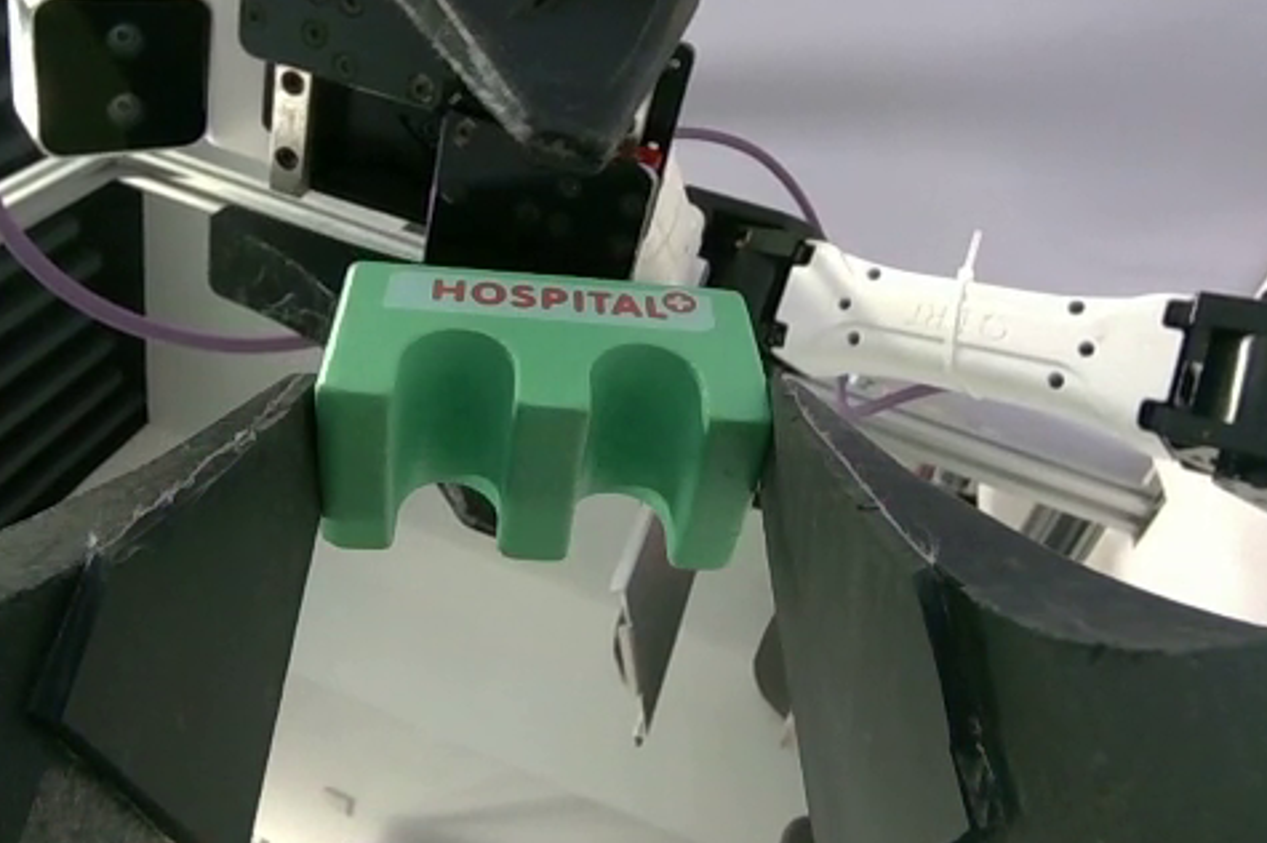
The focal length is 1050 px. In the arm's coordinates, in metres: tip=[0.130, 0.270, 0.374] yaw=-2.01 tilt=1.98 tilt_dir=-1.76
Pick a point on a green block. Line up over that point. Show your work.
Green block: at (545, 393)
Going straight down, the gripper lands at: (615, 432)
Error right in the image: about -0.004 m
Error up in the image: about -0.017 m (as if seen from straight overhead; perspective puts the point's pixel above the landing spot)
Image right, in the arm's axes = (cos(yaw), sin(yaw)) = (cos(-2.01), sin(-2.01)) = (-0.425, -0.905)
Image up, in the arm's axes = (-sin(yaw), cos(yaw)) = (0.905, -0.425)
Move = error right * image right + error up * image up = -0.004 * (-0.425, -0.905) + (-0.017) * (0.905, -0.425) = (-0.014, 0.011) m
Goal = tip + move = (0.130, 0.270) + (-0.014, 0.011) = (0.116, 0.281) m
Distance to move = sqrt((-0.014)^2 + 0.011^2) = 0.018 m
Lined up before the move (within 0.02 m)? 0.018 < 0.02, so yes
